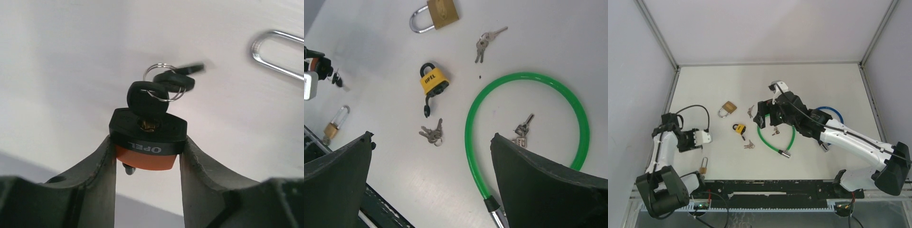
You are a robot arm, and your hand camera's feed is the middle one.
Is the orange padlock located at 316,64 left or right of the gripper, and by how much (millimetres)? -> 239 mm to the left
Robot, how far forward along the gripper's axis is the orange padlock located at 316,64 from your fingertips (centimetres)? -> 26.0 cm
